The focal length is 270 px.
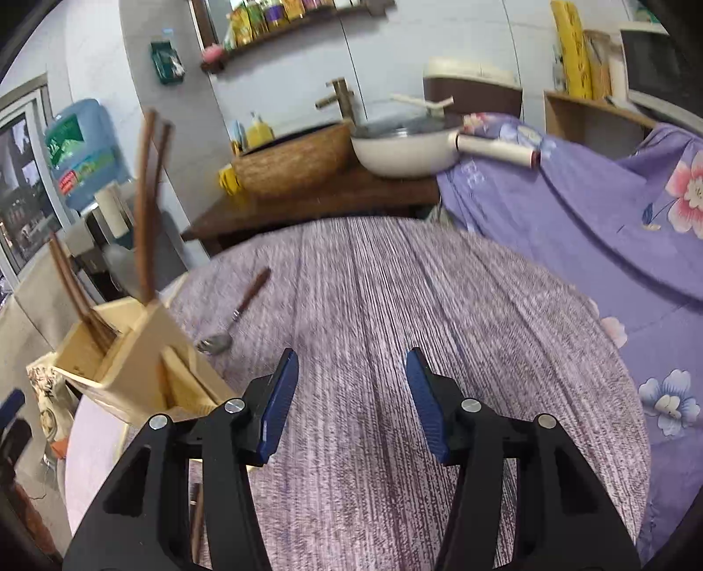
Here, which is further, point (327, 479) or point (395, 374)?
point (395, 374)

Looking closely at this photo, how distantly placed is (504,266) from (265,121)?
3.353 ft

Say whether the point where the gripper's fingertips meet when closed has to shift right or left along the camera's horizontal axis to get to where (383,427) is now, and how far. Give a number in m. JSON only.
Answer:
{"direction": "right", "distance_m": 0.025}

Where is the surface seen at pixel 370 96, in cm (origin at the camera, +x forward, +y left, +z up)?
(79.3, -6.7, 66.1)

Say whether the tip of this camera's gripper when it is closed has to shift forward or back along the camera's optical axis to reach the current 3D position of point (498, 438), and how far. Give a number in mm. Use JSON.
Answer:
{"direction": "back", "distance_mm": 72}

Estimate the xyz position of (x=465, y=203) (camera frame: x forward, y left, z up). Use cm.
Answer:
(51.4, -23.8, 16.7)

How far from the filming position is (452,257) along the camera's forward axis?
0.332 metres

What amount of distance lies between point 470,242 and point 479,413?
322 mm

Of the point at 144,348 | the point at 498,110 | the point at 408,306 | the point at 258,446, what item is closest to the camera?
the point at 258,446

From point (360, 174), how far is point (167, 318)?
0.646 m

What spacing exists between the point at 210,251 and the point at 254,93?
0.649m

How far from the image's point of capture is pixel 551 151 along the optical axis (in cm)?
38.3

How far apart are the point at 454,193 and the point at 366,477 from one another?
53.7cm

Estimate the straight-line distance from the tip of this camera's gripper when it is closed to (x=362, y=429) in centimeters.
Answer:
10.6

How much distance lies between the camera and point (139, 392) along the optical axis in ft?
0.339

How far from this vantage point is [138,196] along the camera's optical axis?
0.338 ft

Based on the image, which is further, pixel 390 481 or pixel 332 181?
pixel 332 181

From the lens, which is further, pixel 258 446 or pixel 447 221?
pixel 447 221

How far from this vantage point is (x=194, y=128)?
769 millimetres

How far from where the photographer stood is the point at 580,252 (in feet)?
1.138

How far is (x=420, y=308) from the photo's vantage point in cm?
28.2

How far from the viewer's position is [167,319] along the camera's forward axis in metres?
0.135

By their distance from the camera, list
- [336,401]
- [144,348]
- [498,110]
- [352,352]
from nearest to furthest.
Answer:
[144,348] → [336,401] → [352,352] → [498,110]

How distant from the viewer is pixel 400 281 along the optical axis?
322 millimetres

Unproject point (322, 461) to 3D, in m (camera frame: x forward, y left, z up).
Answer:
(0.180, 0.023, -0.142)

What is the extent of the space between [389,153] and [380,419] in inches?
19.81

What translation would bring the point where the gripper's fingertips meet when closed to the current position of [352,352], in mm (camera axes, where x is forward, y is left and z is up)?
(131, 0, -31)
